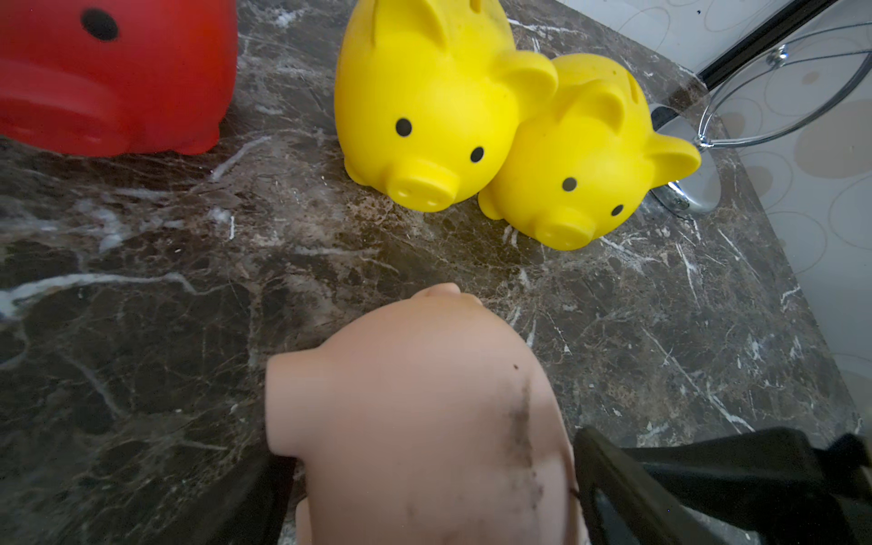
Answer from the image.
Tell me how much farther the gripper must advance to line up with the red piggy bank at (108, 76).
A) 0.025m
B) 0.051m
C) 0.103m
B
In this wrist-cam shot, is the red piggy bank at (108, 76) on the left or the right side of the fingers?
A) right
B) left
B
